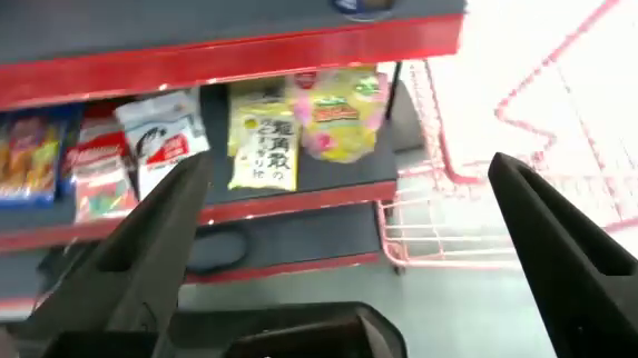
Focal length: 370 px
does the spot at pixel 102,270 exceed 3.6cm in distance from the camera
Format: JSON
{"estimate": true}
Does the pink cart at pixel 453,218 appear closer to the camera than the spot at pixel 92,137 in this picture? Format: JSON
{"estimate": false}
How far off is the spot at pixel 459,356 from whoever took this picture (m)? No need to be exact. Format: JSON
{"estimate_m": 1.05}
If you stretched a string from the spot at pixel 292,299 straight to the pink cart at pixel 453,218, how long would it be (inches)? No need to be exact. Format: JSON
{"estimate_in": 23}
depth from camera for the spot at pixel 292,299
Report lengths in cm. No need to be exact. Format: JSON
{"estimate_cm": 114}
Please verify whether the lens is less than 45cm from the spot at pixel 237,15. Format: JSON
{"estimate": true}
